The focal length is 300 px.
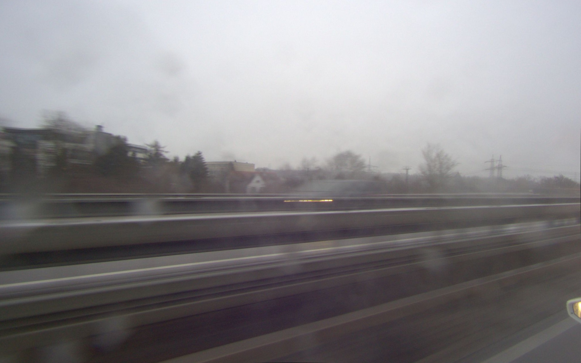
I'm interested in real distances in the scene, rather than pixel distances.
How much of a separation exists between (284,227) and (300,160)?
2199 inches

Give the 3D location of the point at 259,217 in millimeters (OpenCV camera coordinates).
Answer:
(-317, 315, 2839)

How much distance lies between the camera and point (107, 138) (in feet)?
224

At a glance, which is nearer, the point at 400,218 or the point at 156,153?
the point at 400,218

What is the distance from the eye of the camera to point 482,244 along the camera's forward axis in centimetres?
461

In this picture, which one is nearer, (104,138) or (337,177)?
(337,177)

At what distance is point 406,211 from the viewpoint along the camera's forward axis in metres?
3.94

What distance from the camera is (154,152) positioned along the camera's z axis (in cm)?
7457

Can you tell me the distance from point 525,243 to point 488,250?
4.18ft

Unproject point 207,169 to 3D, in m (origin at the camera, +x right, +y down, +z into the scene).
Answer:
(-5.64, -0.89, 19.75)

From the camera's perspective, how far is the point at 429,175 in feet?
184

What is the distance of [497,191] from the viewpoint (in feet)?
24.4

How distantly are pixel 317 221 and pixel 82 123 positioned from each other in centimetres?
3876

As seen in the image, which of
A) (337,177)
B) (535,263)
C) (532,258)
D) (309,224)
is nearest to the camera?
(309,224)

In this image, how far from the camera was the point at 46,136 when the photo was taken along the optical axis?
29964 mm

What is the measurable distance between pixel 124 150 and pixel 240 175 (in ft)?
208

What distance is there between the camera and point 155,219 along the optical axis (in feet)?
9.56

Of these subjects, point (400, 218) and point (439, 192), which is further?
point (439, 192)

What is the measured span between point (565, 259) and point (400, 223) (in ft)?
15.2

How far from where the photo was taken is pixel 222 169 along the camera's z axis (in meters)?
20.4

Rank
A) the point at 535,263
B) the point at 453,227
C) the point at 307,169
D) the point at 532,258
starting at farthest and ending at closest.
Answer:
the point at 307,169 > the point at 532,258 > the point at 535,263 > the point at 453,227

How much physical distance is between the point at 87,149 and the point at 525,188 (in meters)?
52.5

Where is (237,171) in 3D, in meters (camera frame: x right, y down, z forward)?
(-3.81, -0.84, 20.80)
